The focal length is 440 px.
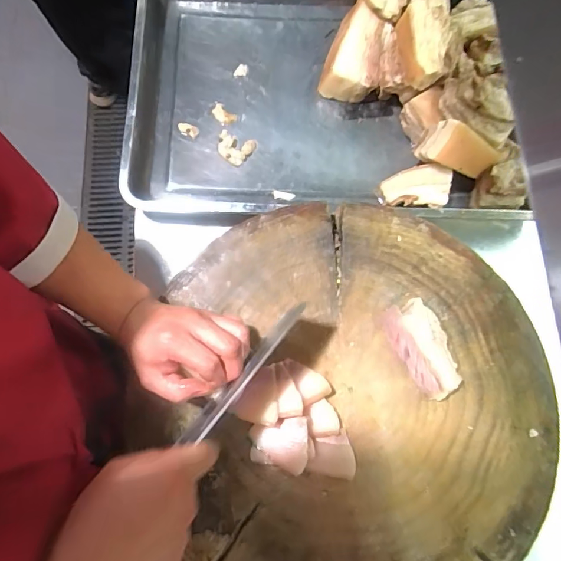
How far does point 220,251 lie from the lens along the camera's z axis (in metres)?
0.51

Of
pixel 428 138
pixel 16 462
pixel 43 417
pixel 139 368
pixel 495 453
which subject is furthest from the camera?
pixel 428 138

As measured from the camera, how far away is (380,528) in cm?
45.2

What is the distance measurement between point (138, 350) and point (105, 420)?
0.359ft

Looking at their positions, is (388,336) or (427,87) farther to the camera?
(427,87)

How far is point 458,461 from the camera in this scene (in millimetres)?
472

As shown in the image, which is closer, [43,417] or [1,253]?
[43,417]

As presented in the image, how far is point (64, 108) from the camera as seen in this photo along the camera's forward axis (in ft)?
6.05

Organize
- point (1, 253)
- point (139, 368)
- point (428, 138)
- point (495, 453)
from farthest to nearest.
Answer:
point (428, 138) → point (495, 453) → point (139, 368) → point (1, 253)

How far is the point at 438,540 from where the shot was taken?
1.463 feet

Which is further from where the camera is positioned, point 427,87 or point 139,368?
point 427,87

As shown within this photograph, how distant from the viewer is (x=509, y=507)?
0.45 m

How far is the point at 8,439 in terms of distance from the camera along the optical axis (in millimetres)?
287

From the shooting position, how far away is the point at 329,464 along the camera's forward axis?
0.46 meters

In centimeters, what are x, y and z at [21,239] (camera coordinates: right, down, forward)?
(-21.1, -3.4, 36.3)

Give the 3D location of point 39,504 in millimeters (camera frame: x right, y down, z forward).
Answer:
(-157, 146, 286)

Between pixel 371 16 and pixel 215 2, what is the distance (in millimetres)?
245

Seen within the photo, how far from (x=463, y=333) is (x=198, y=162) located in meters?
0.43

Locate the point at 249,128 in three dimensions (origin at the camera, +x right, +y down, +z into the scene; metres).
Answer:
(-0.045, -0.224, 0.661)

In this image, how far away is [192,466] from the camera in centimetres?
33.2

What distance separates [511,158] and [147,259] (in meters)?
0.51

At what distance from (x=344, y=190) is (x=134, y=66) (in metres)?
0.34

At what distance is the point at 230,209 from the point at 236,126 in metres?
0.16
